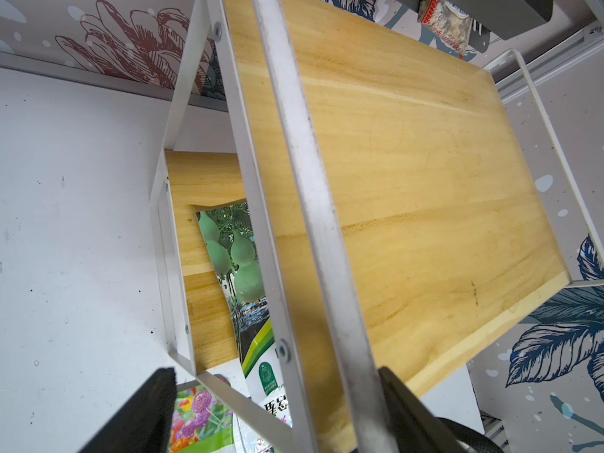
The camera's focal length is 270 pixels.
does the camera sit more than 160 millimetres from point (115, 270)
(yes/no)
yes
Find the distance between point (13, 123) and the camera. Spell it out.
three hundred nine millimetres
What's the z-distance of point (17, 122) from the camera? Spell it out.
three hundred twelve millimetres
